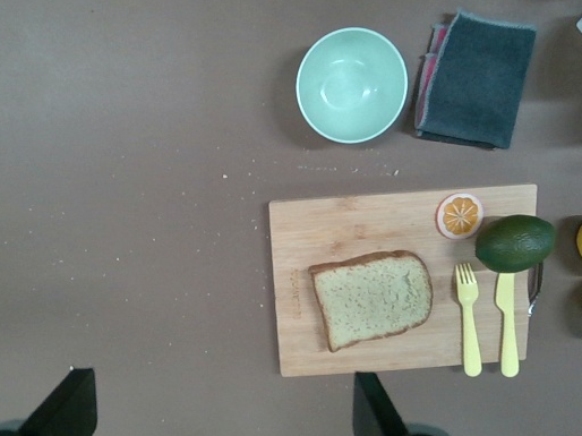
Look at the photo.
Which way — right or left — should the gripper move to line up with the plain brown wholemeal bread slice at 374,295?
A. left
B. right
B
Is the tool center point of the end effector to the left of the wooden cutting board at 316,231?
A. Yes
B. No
A
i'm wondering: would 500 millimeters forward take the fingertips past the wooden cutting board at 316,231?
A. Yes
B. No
A
